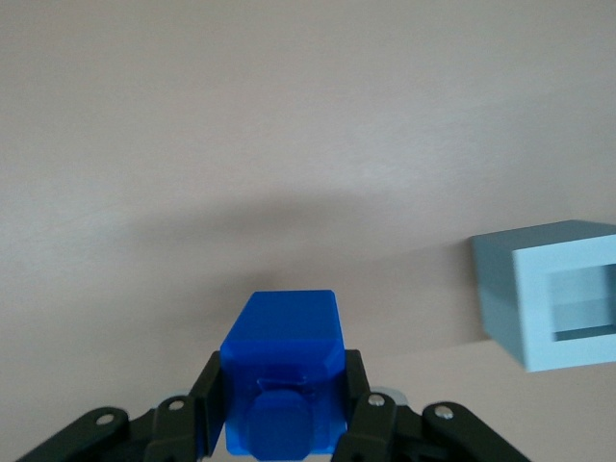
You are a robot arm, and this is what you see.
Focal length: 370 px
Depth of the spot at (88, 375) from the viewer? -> about 37 cm
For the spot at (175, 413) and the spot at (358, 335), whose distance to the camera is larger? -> the spot at (358, 335)
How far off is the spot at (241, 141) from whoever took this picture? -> about 33 cm
